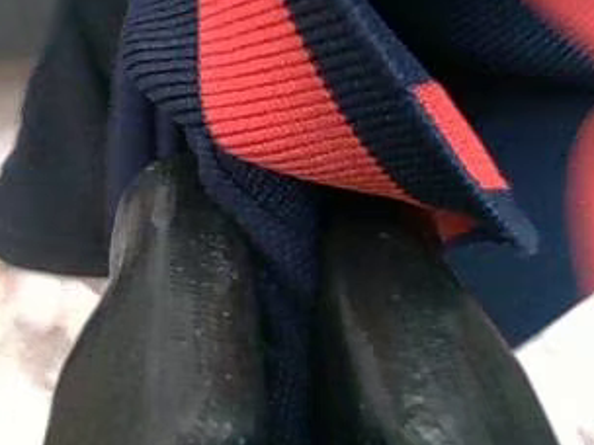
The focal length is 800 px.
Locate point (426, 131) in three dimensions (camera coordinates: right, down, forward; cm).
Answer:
(1.0, -0.7, 6.1)

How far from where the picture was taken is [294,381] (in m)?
0.070

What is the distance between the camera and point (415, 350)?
62 millimetres

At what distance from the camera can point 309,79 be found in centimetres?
6.2

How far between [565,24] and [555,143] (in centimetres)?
1.7

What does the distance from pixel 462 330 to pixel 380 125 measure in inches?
0.68

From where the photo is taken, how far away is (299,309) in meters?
0.070

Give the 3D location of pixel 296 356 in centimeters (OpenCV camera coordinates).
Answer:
(0.0, 1.1, 7.0)

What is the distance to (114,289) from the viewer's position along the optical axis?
6.6 cm

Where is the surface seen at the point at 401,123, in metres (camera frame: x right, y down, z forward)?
(0.008, -0.008, 0.061)

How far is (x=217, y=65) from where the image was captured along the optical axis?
6.7 centimetres

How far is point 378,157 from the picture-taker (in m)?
0.065

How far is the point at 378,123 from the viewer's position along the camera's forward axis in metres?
0.062

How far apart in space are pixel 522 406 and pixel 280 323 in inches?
0.79

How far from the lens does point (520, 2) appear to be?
3.03 inches
